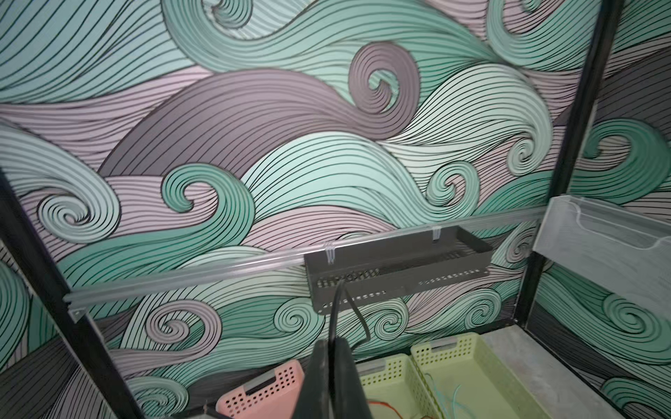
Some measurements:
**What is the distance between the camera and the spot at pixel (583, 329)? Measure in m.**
0.661 metres

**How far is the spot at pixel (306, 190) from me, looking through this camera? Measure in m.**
0.524 metres

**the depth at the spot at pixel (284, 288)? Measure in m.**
0.606 metres

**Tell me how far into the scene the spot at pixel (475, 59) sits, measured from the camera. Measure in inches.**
19.9 inches

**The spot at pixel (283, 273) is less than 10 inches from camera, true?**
No

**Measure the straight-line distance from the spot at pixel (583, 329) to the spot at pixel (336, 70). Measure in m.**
0.921 metres

